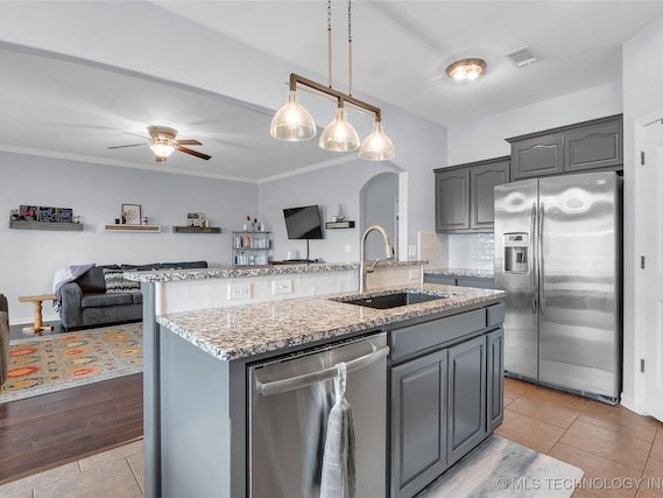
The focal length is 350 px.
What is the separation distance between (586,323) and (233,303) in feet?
9.08

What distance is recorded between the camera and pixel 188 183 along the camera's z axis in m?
7.08

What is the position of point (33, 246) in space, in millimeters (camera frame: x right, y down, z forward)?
(-4642, -37, 5557)

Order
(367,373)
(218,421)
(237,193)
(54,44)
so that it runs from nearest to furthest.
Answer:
(218,421) → (367,373) → (54,44) → (237,193)

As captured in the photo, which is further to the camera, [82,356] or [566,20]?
[82,356]

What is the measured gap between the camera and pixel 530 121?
3.85 meters

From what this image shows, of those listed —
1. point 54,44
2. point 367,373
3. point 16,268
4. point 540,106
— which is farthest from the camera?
point 16,268

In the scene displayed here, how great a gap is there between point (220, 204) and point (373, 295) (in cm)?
604

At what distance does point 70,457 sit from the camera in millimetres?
2108

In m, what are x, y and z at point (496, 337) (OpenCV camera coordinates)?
(1.03, 0.55, 2.17)

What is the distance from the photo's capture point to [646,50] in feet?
8.22

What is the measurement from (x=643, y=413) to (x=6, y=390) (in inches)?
199

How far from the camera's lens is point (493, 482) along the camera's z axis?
1853 millimetres

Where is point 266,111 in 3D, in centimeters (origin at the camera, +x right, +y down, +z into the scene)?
(-51, -108, 277)

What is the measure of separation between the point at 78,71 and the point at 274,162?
3510 mm

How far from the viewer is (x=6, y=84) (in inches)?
129

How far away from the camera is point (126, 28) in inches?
83.3

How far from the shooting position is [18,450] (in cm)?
218

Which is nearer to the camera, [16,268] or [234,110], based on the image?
[234,110]

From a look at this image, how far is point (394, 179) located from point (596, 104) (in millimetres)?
3001

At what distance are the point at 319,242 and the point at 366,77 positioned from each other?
3681 millimetres

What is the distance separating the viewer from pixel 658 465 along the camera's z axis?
195 cm
